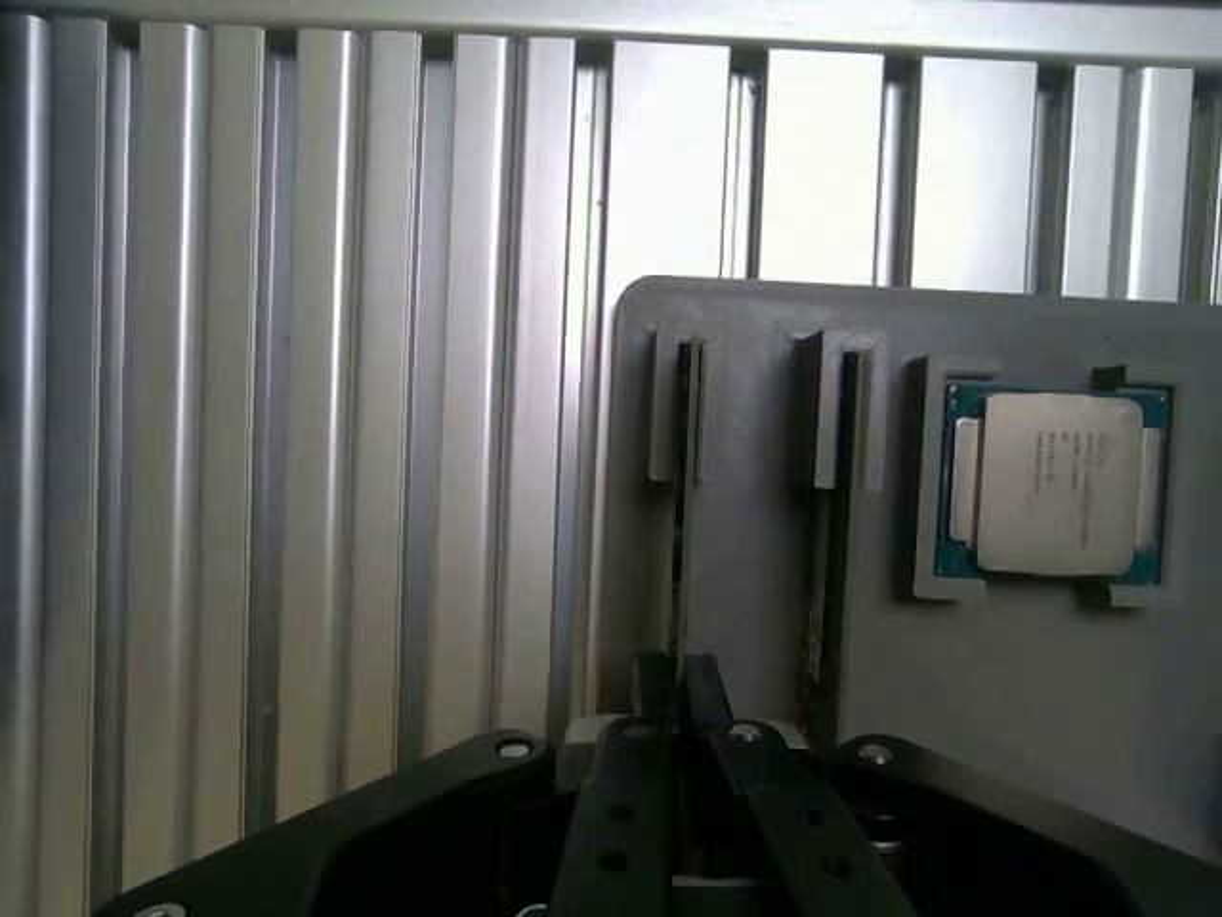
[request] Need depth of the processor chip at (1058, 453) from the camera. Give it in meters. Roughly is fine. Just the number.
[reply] 0.17
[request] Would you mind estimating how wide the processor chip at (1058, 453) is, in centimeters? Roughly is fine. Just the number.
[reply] 4
